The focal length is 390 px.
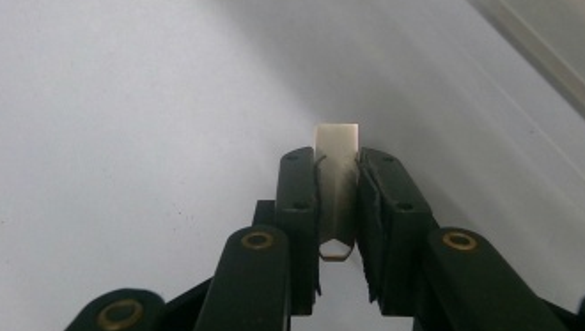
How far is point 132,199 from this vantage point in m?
0.142

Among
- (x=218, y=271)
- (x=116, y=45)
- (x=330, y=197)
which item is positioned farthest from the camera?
(x=116, y=45)

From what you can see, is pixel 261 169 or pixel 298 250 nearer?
pixel 298 250

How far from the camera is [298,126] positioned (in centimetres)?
13.9

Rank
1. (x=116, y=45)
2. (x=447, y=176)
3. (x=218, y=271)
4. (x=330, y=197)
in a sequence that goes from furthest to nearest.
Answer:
(x=116, y=45) > (x=447, y=176) > (x=330, y=197) > (x=218, y=271)

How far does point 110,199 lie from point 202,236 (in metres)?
0.038

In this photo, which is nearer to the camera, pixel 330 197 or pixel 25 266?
pixel 330 197

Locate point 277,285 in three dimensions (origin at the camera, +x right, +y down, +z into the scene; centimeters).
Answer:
(-0.2, 1.9, 6.0)

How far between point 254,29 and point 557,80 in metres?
0.111

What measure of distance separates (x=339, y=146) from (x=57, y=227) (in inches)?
4.36

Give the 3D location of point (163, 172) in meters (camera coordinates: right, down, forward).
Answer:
(-0.047, 0.003, 0.142)

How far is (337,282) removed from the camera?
0.128 metres

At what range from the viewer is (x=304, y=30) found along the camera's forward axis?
5.74 inches

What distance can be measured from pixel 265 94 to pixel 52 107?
0.083 m

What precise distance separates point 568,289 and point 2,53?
225 mm

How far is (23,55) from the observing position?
0.157 meters

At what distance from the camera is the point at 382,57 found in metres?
0.140

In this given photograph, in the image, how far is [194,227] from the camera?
13.7cm

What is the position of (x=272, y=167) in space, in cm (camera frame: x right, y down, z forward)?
(-0.7, 0.1, 13.8)

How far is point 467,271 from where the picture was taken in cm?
6.2

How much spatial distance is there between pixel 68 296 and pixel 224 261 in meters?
0.103

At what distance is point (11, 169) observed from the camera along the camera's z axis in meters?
0.149
